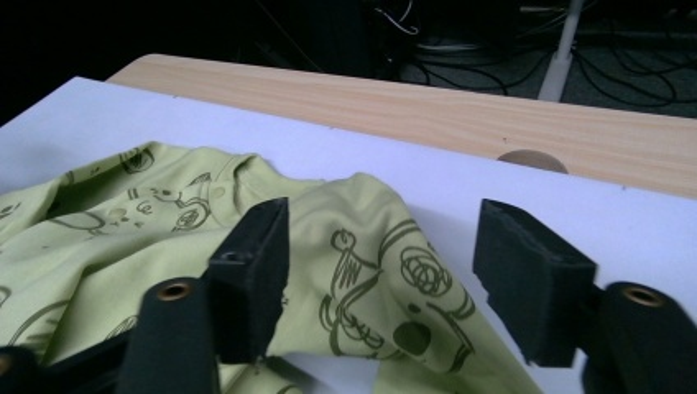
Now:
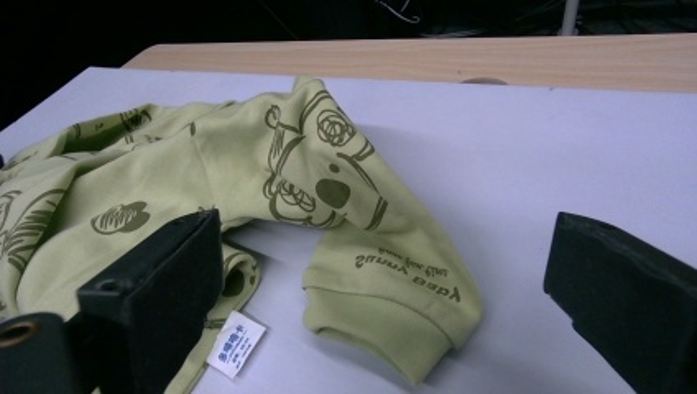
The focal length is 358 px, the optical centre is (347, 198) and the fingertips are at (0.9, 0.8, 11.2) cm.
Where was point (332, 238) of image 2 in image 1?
[395, 371]
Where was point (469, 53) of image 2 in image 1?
[512, 116]
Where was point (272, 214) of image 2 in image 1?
[332, 350]
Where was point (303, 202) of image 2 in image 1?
[369, 337]
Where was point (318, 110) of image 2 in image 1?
[402, 244]
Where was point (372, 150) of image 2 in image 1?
[473, 307]
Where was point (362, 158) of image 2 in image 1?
[462, 317]
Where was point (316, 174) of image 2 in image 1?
[395, 318]
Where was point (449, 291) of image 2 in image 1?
out of view
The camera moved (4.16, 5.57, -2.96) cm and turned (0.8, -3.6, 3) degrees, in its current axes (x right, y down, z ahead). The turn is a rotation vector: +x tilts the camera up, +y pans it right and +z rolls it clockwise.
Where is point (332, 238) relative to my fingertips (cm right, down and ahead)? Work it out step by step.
Same point in image 1: (395, 371)
Lens distortion: small
With the camera's turn undone = (395, 371) rotated by (-0.8, 3.6, -3) degrees = (428, 376)
Disparity in y = 376 − 238 = 138 px
Pixels from centre = 376 − 198 = 178 px
Depth = (focal length × move down − pixels from centre × move ahead) / disparity = (358 × 5.57 − 178 × (-2.96)) / 138 = (1994.06 − (-526.88)) / 138 = 2520.94 / 138 = 18.3 cm
Right of the camera = (x − centre x) × depth / focal length = (332 − 347) × 18.3 / 358 = -0.8 cm
Down from the camera = (y − centre y) × depth / focal length = (238 − 198) × 18.3 / 358 = 2.0 cm
From the fingertips = (right, down, depth) − fingertips = (-0.8, 2.0, 18.3) − (0.9, 0.8, 11.2) = (-1.7, 1.2, 7.1) cm
Would the fingertips close on that exact spot? no
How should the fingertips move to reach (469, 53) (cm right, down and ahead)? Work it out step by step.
Same point in image 1: (512, 116)
Lens distortion: small
With the camera's turn undone = (512, 116) rotated by (-0.8, 3.6, -3) degrees = (535, 109)
Disparity in x = 535 − 469 = 66 px
Pixels from centre = 535 − 347 = 188 px
Depth = (focal length × move right − pixels from centre × move ahead) / disparity = (358 × 4.16 − 188 × (-2.96)) / 66 = (1489.28 − (-556.48)) / 66 = 2045.76 / 66 = 31.0 cm
Right of the camera = (x − centre x) × depth / focal length = (469 − 347) × 31.0 / 358 = 10.6 cm
Down from the camera = (y − centre y) × depth / focal length = (53 − 198) × 31.0 / 358 = -12.6 cm
From the fingertips = (right, down, depth) − fingertips = (10.6, -12.6, 31.0) − (0.9, 0.8, 11.2) = (9.7, -13.4, 19.8) cm
Would the fingertips close on that exact spot? no
